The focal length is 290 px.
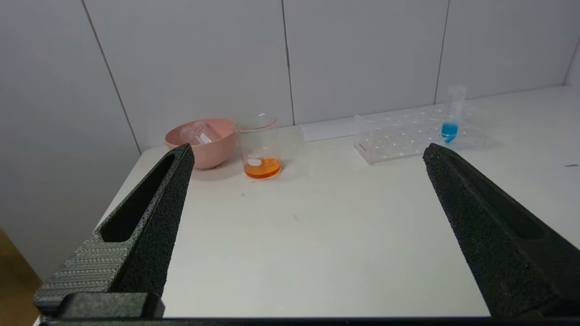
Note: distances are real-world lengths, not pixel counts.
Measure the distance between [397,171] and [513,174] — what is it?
0.596ft

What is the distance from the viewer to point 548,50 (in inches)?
30.47

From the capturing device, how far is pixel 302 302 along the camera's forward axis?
0.32 m

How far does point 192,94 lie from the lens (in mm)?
697

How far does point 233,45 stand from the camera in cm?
65.7

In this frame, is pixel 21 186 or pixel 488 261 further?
pixel 21 186

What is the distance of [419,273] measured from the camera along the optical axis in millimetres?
340

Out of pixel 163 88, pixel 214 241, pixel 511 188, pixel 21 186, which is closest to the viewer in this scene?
pixel 214 241

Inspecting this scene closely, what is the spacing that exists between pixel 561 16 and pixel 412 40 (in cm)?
39.1

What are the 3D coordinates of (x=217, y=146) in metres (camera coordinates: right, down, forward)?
(-0.133, -0.027, 0.555)

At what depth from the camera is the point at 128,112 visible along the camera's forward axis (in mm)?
692

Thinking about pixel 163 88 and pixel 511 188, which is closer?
pixel 511 188

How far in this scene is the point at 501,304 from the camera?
2.98 inches

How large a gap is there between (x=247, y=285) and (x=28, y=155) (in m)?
0.70

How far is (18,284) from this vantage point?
1181 millimetres

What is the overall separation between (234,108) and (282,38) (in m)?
0.20

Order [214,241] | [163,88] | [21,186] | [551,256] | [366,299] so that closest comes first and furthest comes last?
[551,256]
[366,299]
[214,241]
[163,88]
[21,186]

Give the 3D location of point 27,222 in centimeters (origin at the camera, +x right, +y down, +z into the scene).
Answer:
(-71.4, 17.1, 79.7)

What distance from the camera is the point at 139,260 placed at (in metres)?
0.07

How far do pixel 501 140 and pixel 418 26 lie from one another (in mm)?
326

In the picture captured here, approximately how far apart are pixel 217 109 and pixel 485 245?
2.295ft

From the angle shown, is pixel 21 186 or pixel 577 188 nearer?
pixel 577 188

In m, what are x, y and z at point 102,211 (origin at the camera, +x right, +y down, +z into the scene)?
(-0.520, 0.142, 0.818)
